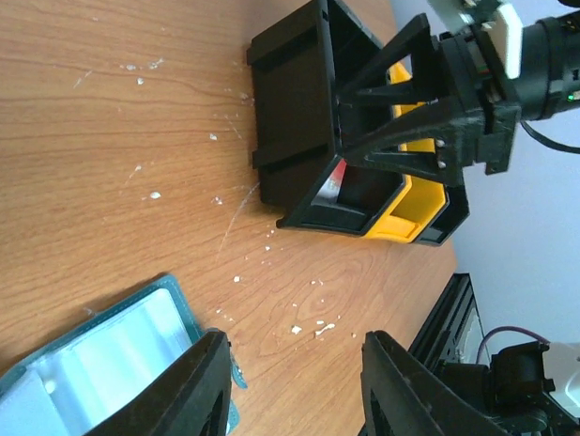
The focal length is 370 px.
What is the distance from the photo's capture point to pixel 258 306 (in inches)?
10.50

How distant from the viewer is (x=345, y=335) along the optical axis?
0.352m

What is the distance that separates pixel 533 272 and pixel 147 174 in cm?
72.7

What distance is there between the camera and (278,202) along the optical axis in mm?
274

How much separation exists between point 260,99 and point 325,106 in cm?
7.6

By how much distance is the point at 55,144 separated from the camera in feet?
0.585

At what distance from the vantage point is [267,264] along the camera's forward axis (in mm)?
283

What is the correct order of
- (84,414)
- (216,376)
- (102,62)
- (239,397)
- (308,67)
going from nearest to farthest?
(216,376) → (84,414) → (102,62) → (239,397) → (308,67)

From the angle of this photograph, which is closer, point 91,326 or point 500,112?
point 91,326

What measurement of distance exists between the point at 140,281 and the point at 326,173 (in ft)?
0.432

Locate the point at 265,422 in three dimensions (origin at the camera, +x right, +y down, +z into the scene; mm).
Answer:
(-17, 141, 251)

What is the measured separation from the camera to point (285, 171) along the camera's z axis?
27.0cm

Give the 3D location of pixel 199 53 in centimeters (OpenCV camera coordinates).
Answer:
(-6.6, -12.0, 26.6)

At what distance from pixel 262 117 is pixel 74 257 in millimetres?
178

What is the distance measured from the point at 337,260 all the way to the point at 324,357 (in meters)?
0.093

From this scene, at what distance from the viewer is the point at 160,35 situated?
0.791 feet

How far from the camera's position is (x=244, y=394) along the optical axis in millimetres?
242

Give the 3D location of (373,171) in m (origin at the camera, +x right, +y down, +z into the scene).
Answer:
(0.078, -0.044, 0.347)

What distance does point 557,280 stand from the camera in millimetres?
665

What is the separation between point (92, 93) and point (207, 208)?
3.70 inches

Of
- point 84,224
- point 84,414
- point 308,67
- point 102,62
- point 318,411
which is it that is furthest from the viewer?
point 318,411

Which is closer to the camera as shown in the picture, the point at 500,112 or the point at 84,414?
the point at 84,414

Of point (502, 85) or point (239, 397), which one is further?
point (239, 397)
